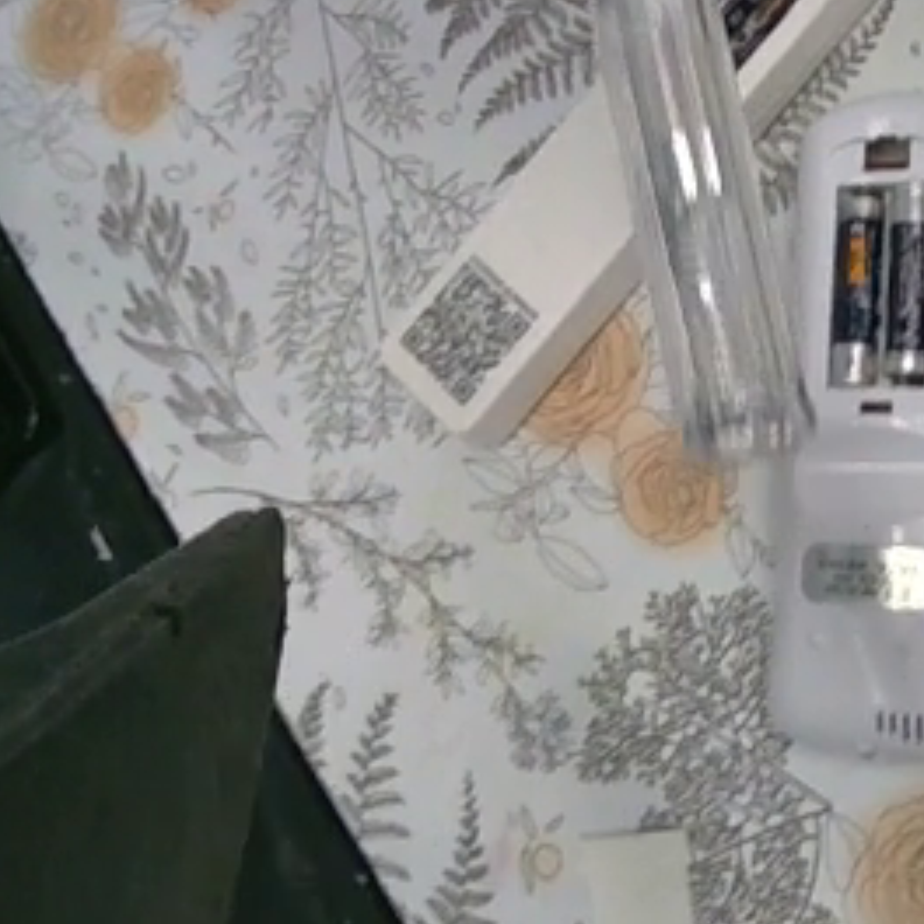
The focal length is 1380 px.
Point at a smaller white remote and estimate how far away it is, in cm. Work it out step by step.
Location: (901, 176)
Edges: (872, 757), (909, 97)
Size in pixels = sqrt((909 - 872)^2 + (757 - 97)^2) = 661 px
True size: about 14.0 cm
Depth = focal length * true size / size in pixels = 1380 * 14.0 / 661 = 29.2 cm
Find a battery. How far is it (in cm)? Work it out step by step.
Location: (855, 288)
Edges: (854, 387), (859, 191)
Size in pixels = sqrt((859 - 854)^2 + (387 - 191)^2) = 196 px
True size: about 4.3 cm
Depth = focal length * true size / size in pixels = 1380 * 4.3 / 196 = 30.3 cm
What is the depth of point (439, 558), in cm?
34.1
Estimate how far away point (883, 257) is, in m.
0.30
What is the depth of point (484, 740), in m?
0.33
